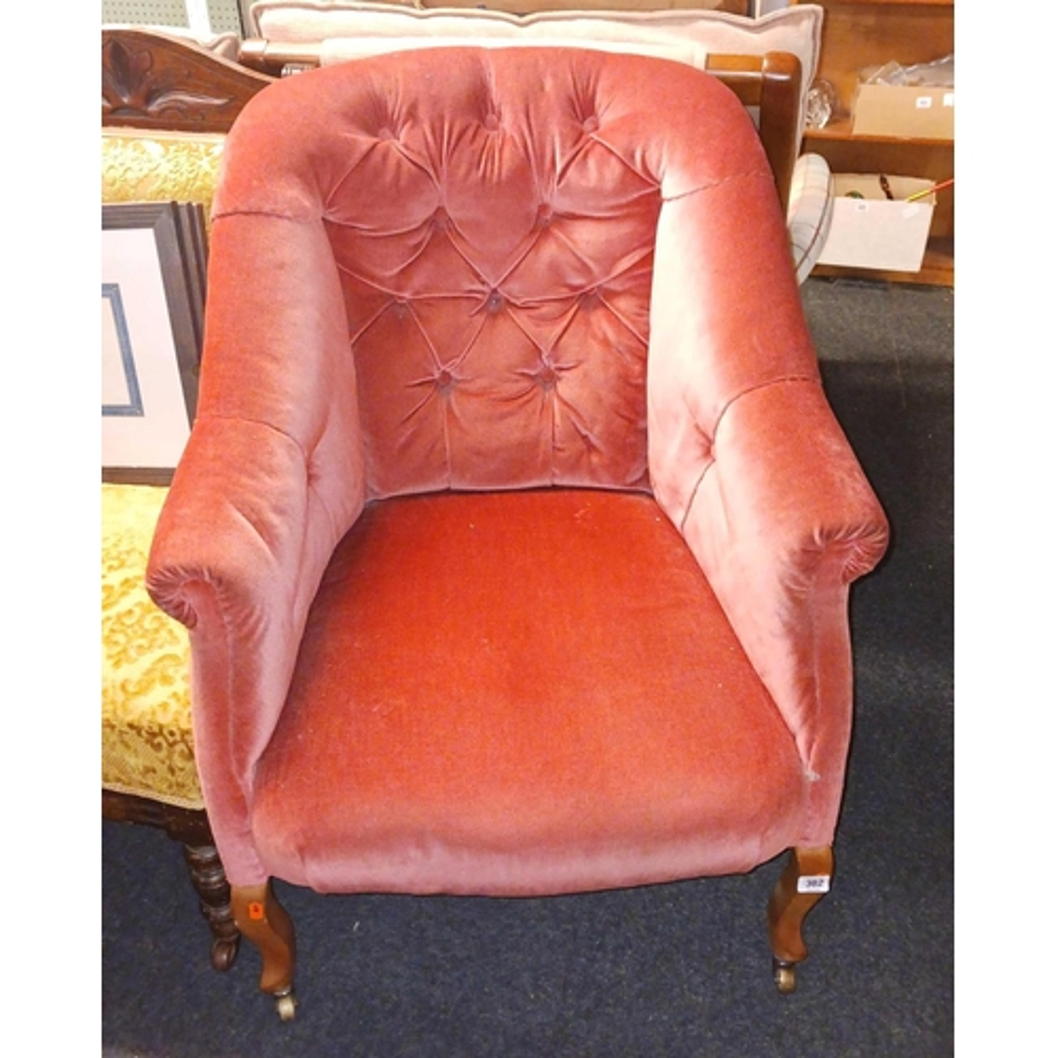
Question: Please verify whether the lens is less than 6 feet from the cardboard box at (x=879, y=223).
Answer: Nope.

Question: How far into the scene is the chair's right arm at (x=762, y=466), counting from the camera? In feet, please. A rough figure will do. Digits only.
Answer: 5

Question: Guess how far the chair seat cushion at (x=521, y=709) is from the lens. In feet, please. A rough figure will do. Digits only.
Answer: 5

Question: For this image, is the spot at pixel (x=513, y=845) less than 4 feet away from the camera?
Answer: Nope.

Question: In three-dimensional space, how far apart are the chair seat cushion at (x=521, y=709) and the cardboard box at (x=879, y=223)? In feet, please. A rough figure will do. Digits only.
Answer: 6

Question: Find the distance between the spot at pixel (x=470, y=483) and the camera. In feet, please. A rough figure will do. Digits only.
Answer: 6

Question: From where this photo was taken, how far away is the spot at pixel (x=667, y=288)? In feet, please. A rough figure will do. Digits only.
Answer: 6

